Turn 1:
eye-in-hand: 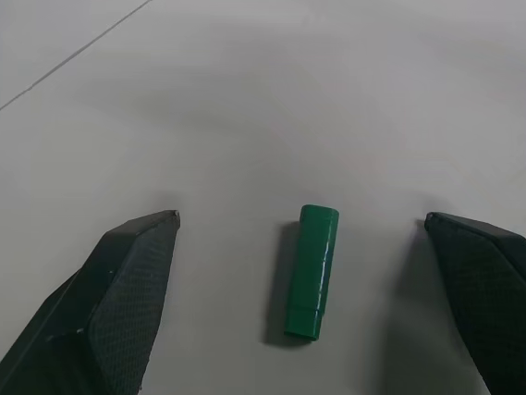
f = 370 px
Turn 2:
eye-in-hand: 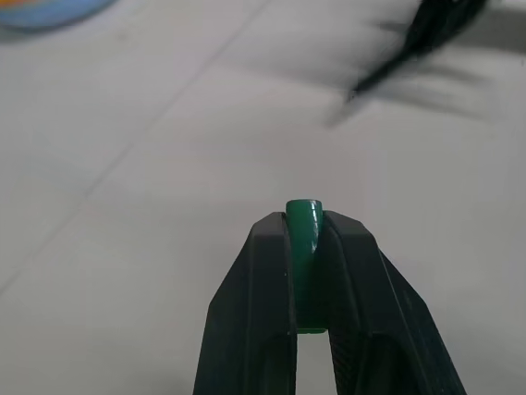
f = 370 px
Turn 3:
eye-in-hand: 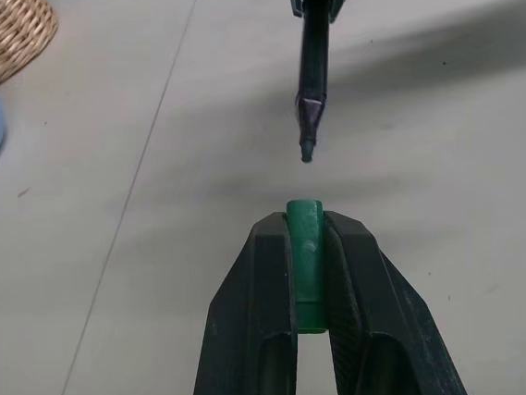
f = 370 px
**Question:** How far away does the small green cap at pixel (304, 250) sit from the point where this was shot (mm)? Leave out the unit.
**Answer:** 88

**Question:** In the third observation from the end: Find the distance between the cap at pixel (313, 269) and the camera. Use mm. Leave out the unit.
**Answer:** 87

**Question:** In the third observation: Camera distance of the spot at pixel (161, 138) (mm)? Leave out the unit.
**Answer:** 309

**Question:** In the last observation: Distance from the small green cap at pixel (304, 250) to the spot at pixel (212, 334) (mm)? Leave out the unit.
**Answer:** 33

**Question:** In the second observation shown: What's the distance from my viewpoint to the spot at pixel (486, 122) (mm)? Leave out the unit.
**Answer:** 232

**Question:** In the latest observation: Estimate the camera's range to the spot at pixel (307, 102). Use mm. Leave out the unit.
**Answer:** 139

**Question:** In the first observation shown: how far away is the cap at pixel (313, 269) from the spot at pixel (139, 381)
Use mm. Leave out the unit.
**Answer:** 44

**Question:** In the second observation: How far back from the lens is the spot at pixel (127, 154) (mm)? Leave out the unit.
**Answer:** 278

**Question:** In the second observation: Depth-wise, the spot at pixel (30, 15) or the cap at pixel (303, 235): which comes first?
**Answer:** cap at pixel (303, 235)

